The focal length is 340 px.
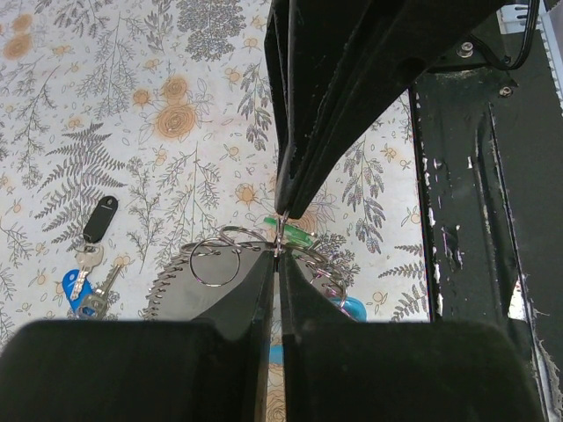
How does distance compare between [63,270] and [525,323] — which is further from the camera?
[63,270]

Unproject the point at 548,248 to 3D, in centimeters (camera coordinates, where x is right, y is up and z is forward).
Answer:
(20.1, -2.5, 25.6)

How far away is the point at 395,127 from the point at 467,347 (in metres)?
0.306

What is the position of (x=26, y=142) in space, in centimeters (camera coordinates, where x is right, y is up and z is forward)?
(-28.5, 8.1, 37.5)

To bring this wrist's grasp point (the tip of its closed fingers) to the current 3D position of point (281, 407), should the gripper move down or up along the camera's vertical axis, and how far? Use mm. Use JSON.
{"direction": "down", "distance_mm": 125}

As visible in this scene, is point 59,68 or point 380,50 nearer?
point 380,50

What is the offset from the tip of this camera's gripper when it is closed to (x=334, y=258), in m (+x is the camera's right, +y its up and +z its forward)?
(0.046, -0.017, 0.134)

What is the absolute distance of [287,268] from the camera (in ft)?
0.394

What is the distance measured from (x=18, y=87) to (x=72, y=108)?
0.090 metres

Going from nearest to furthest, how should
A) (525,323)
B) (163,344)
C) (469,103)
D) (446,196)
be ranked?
(163,344) → (525,323) → (446,196) → (469,103)

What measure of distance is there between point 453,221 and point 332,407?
281 millimetres

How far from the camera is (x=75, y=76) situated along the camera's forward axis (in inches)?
15.60

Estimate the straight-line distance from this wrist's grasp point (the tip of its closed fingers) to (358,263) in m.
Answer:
0.146

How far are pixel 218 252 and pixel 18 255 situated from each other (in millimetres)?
287

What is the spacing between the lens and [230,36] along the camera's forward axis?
0.378 meters

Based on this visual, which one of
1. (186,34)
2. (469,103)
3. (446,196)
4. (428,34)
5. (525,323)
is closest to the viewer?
(428,34)

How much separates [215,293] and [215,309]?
8.6 centimetres

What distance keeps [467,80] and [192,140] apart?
0.267 m

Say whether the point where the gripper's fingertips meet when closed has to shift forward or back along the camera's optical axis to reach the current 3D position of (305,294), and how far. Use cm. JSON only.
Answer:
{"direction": "back", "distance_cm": 5.4}

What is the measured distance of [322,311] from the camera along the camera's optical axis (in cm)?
8.4

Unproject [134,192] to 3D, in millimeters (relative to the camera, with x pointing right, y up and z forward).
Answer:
(-146, 22, 333)

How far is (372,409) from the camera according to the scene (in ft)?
0.098

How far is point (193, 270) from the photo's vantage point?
0.527 feet

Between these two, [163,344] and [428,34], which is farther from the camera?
[428,34]

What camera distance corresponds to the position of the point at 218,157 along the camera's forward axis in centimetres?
33.0

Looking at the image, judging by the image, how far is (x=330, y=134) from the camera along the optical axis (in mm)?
113

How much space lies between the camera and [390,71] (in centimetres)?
9.2
